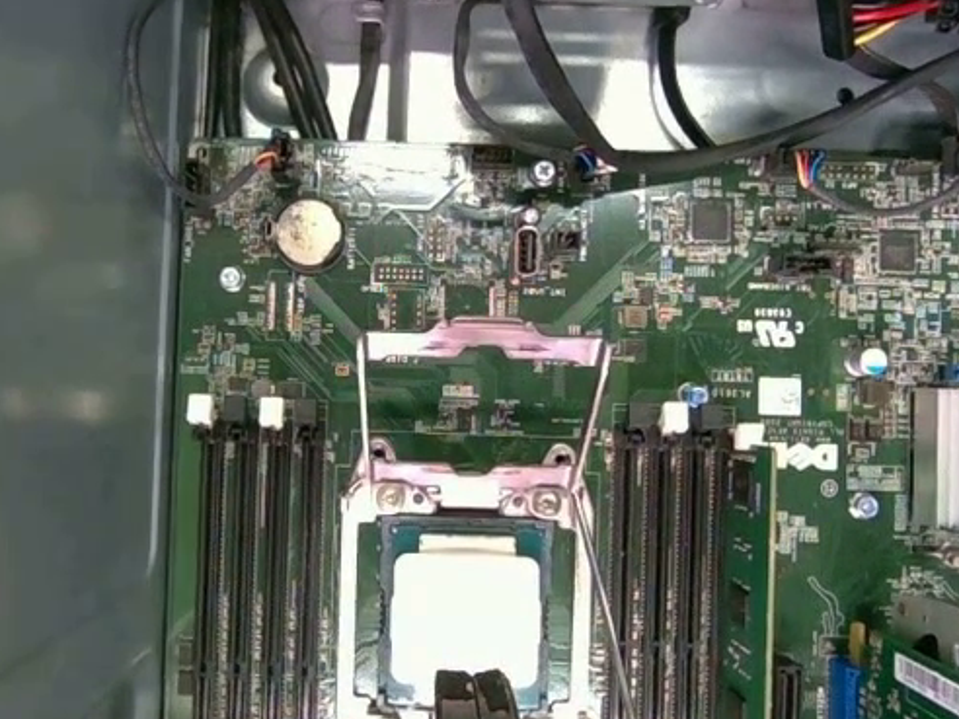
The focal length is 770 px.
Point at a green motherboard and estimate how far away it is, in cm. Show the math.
Location: (770, 328)
Edge pixels: (173, 472), (911, 495)
Apparent span = √((911 − 173)² + (495 − 472)²) = 738 px
Actual span ≈ 22.6 cm
Depth = focal length × actual span / apparent span = 770 × 22.6 / 738 = 23.6 cm
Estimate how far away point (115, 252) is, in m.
0.198
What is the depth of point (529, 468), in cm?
22.1
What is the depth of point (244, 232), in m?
0.238
